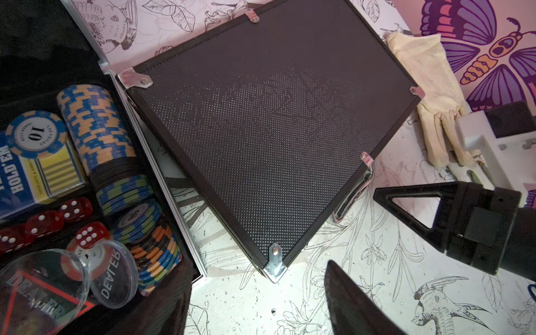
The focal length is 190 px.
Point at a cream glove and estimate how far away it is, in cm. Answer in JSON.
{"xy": [419, 52], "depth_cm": 36.1}
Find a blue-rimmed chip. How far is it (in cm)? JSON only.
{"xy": [36, 133], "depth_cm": 15.4}
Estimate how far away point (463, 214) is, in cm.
17.2
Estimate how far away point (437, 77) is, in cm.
34.4
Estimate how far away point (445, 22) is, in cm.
36.9
